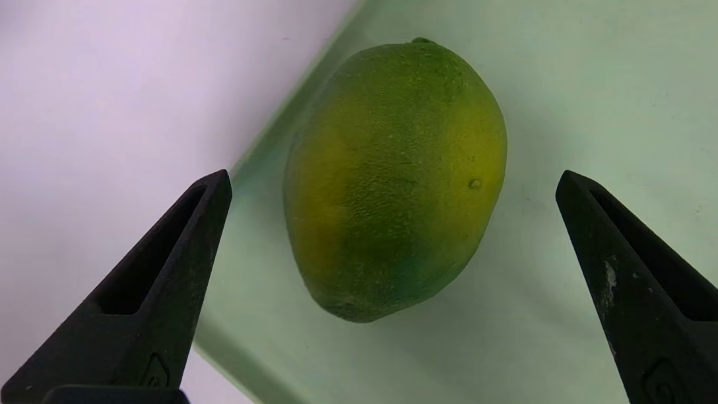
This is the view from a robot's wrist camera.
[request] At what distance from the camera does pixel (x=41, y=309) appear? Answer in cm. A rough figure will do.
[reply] 19 centimetres
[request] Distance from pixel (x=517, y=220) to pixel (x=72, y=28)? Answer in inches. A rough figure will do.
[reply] 8 inches
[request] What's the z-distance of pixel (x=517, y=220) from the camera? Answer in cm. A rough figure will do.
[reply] 16 centimetres
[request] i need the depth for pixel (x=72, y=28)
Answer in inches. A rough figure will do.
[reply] 7 inches
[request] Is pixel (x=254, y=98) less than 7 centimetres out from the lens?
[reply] no
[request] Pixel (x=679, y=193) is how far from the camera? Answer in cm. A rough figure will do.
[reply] 15 centimetres
